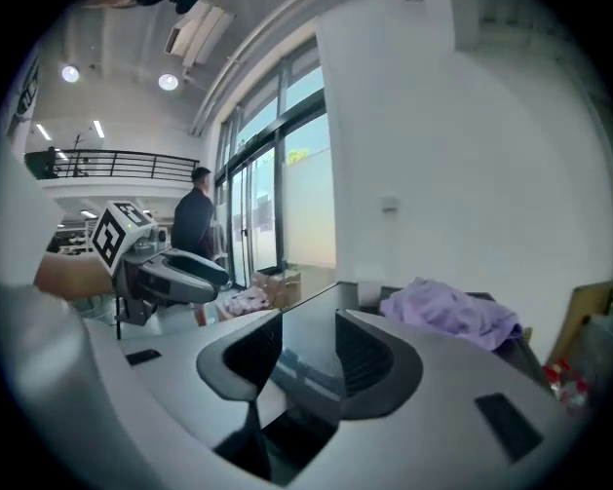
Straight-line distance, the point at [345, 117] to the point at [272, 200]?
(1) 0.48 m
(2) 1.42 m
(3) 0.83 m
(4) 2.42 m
2

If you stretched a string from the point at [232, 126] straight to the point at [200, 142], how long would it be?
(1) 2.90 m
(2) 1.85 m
2

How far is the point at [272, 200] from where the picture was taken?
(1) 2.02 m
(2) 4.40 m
1

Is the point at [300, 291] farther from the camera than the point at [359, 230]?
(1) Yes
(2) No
1

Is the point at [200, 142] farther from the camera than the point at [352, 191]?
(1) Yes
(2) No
1

